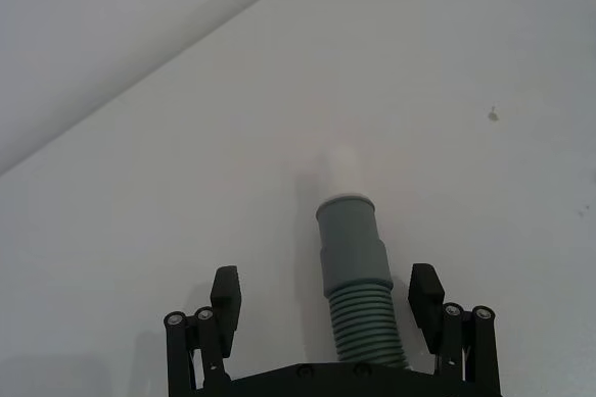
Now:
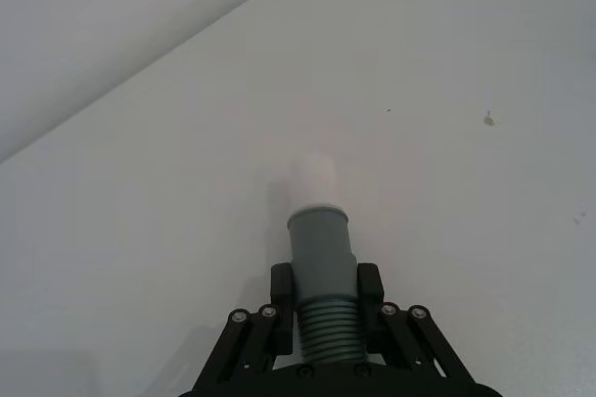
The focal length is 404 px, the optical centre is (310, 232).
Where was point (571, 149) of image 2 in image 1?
[574, 141]
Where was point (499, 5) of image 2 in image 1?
[502, 2]
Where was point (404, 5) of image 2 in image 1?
[408, 4]
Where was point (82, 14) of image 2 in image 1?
[98, 18]
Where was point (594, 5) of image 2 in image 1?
out of view
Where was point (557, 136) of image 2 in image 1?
[560, 129]
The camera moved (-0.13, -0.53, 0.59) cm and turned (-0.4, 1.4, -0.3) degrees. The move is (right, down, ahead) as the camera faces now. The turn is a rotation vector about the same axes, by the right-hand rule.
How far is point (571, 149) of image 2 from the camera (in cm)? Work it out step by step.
Same point in image 1: (574, 141)
Lens distortion: small
With the camera's turn undone = (574, 141) rotated by (0.4, -1.4, 0.3) degrees = (561, 141)
Shift in x = 561 − 571 = -10 px
Pixels from centre = 561 − 310 = 251 px
Depth = (focal length × move right − pixels from centre × move ahead) ÷ shift = (404 × (-0.13) − 251 × 0.59) ÷ (-10) = (-52.52 − 148.09) ÷ (-10) = -200.61 ÷ (-10) = 20.1 cm
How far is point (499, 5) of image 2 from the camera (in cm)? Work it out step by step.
Same point in image 1: (502, 2)
Lens distortion: small
With the camera's turn undone = (502, 2) rotated by (0.4, -1.4, 0.3) degrees = (492, 2)
Shift in x = 492 − 499 = -7 px, too small to triangulate
Depth by eye ≈ 24.2 cm
